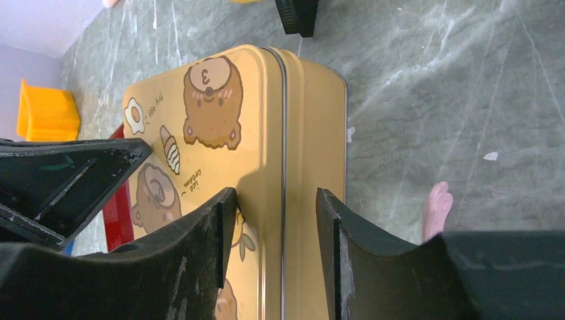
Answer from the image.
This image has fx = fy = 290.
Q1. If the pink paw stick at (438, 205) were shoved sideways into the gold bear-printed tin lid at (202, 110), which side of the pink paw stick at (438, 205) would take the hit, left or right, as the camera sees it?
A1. left

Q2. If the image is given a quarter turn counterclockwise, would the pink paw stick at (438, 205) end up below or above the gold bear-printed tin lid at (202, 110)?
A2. above

